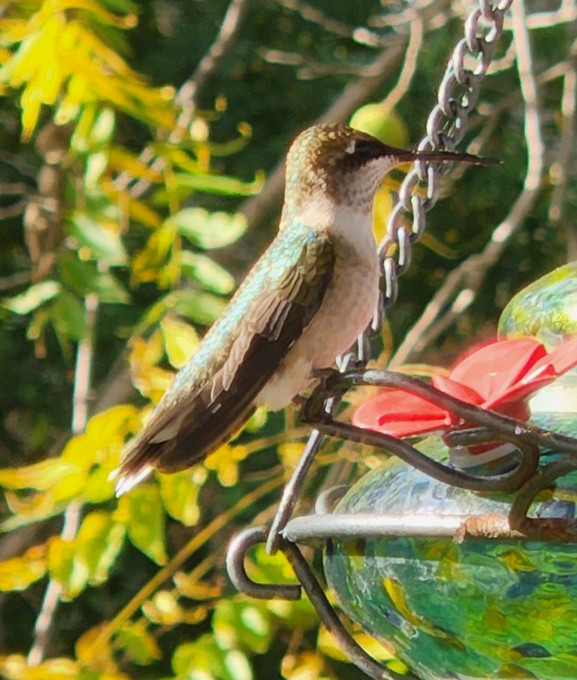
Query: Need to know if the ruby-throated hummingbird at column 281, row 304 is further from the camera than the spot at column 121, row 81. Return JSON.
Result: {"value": false}
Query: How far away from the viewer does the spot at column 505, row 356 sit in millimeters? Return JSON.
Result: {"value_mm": 249}
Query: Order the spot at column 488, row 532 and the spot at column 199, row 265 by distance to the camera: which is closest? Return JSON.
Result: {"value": "spot at column 488, row 532"}
